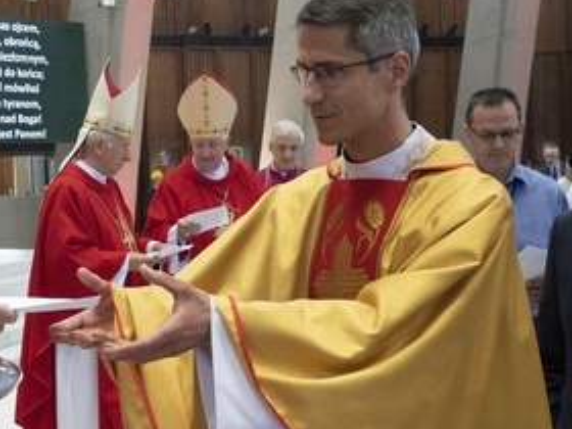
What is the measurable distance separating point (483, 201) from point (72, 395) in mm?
3362

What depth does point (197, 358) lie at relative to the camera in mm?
2053

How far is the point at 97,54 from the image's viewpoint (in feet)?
37.8

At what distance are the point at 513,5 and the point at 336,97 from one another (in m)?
14.0

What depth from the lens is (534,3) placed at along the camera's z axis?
1594 cm

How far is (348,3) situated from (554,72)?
18894 mm

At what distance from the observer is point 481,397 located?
212 cm

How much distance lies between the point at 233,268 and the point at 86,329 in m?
0.43

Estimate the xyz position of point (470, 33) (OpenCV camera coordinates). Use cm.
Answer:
(246, -242, 1601)

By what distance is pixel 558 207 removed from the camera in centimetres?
442

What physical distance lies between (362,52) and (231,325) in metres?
0.65

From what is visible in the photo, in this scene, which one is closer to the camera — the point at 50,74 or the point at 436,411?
the point at 436,411

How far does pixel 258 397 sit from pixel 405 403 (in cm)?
27

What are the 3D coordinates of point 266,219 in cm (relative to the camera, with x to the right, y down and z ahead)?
(-4, 1, 246)

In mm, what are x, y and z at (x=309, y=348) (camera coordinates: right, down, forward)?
(41, 240, 2032)

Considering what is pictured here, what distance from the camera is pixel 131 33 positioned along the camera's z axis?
11445 mm

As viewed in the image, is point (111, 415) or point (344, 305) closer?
point (344, 305)

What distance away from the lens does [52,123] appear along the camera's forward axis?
11673 mm

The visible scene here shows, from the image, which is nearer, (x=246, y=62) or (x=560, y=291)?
(x=560, y=291)

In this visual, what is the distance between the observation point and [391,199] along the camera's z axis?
2358mm

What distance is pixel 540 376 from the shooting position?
2.19 metres

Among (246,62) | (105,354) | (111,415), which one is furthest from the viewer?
(246,62)

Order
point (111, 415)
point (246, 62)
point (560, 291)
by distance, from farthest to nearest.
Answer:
point (246, 62) > point (111, 415) > point (560, 291)
